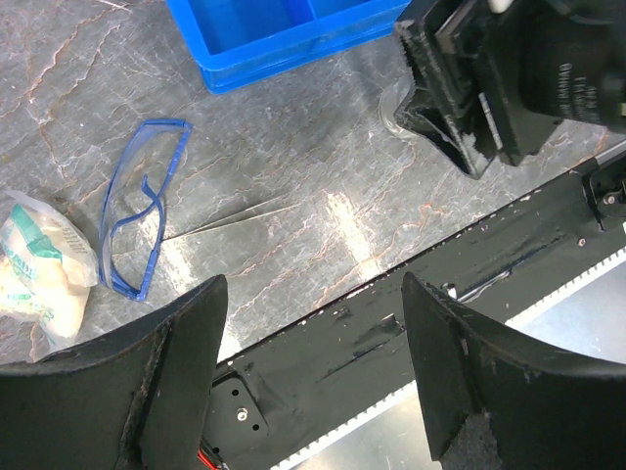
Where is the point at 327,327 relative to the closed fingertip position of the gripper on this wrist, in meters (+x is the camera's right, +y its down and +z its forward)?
(0.010, 0.067, 0.214)

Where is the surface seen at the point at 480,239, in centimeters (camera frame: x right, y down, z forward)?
(16.6, 0.3, 39.2)

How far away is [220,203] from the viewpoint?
329 mm

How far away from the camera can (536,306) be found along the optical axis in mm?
416

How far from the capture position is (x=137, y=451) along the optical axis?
0.08 meters

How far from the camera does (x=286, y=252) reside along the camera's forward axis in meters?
0.35

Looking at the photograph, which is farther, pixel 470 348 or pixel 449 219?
pixel 449 219

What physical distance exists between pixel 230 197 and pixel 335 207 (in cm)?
9.4

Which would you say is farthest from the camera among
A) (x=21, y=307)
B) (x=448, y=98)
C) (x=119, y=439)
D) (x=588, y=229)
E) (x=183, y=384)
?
(x=588, y=229)

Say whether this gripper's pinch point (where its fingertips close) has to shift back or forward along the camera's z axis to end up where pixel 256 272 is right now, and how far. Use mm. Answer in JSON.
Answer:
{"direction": "forward", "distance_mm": 194}

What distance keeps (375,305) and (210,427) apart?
0.612 ft

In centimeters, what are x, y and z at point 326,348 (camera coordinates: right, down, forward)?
(0.7, 10.6, 36.5)

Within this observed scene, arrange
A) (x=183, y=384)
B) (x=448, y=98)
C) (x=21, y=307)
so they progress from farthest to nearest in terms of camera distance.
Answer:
(x=21, y=307)
(x=448, y=98)
(x=183, y=384)

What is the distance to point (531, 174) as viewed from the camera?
39.9cm

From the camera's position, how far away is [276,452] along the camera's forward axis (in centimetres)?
36.3

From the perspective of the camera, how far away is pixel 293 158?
0.34 m

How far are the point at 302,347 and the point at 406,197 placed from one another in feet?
0.57

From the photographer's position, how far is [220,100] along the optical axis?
0.32 meters

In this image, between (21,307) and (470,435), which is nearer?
(470,435)

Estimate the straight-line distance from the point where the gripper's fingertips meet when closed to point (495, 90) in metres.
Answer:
0.11

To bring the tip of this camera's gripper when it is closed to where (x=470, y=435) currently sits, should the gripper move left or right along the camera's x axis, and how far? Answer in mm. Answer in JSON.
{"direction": "right", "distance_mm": 35}

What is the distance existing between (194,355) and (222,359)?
254mm

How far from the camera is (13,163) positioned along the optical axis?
0.29 metres

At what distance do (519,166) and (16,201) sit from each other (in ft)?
1.49

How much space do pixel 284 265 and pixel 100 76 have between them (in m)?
0.21

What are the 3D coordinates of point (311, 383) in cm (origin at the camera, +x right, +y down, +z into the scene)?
(-0.7, 14.0, 36.4)

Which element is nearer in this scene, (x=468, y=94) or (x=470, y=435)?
(x=470, y=435)
